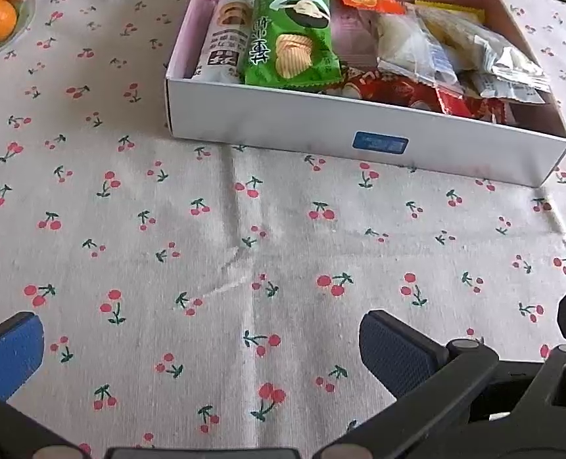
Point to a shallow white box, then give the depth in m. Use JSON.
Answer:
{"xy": [363, 140], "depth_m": 0.273}

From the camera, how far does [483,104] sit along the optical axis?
10.84 inches

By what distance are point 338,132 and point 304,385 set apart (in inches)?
5.39

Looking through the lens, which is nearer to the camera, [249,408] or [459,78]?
[249,408]

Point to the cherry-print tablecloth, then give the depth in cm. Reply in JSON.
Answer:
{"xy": [140, 228], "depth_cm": 25.0}

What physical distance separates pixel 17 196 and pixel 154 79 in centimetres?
12.4

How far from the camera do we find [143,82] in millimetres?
313

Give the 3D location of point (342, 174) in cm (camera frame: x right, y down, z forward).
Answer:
(3.4, -3.1, 28.0)

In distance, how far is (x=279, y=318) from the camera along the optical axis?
23.0 cm

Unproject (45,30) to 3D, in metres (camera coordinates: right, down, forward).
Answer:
(-0.191, -0.164, 0.344)

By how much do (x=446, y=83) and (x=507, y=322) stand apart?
0.454ft

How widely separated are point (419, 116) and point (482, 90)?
0.062m

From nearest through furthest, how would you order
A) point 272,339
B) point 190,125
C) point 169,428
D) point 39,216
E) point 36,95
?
point 169,428
point 272,339
point 39,216
point 190,125
point 36,95

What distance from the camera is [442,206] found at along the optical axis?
27.6 centimetres

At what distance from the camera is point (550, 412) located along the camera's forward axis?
7.1cm

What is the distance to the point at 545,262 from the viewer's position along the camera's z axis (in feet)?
0.860

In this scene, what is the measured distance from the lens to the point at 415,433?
0.230 feet

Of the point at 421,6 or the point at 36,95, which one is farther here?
the point at 421,6

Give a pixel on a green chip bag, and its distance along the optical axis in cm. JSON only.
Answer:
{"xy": [288, 31], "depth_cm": 27.0}

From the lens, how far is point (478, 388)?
0.086m
